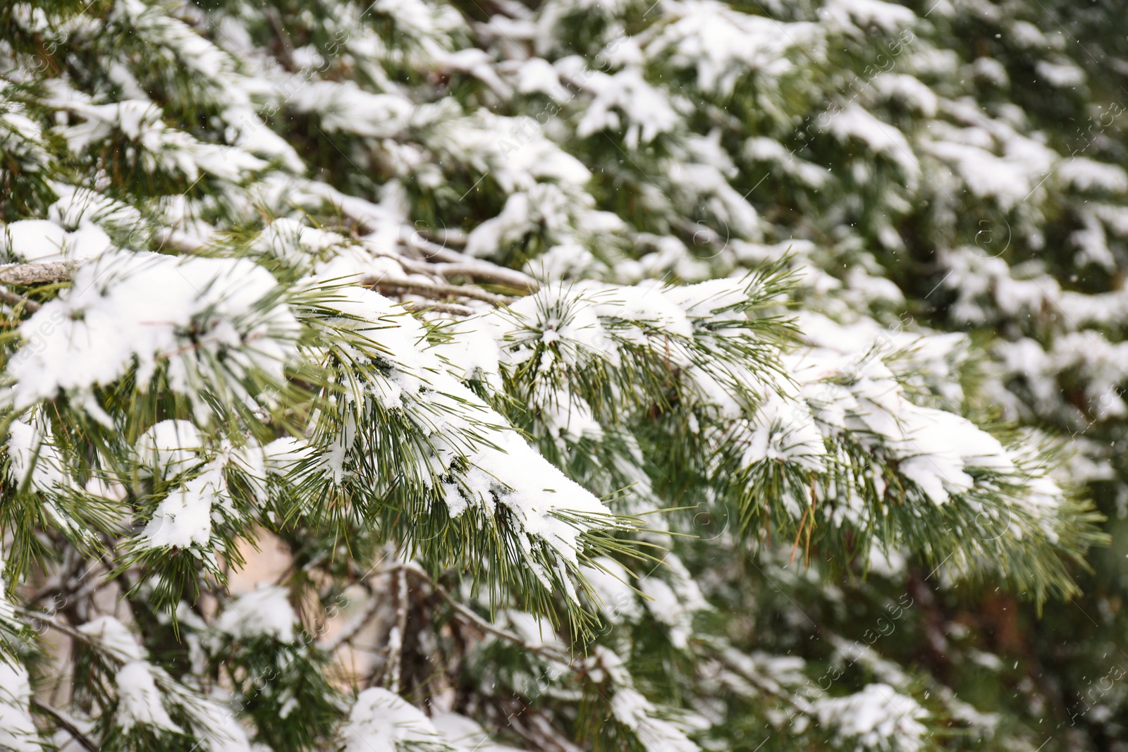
Q: For this image, determine the depth of the clump of snow at (x=259, y=614). Answer in cm.
A: About 68.3 centimeters
Q: Guess how far the thin twig at (x=437, y=290) is from the lens. Answer in cm.
A: About 49.2 centimeters
Q: What depth would a depth sensor at the camera report for point (x=250, y=330) (cm)?
A: About 28.9 centimeters
Q: which one is more distant point (x=189, y=309) or point (x=916, y=512)
A: Point (x=916, y=512)
Q: Please tell me the depth of point (x=145, y=72) as seen from the camera. Answer in cm.
A: About 72.4 centimeters
Q: Q: distance between the clump of snow at (x=259, y=614) and point (x=145, y=72) (cm)?
A: About 55.1 centimeters
Q: What is the Euclidean distance between point (x=916, y=512) and the thin twig at (x=437, y=290) (cm)?
A: About 35.4 centimeters
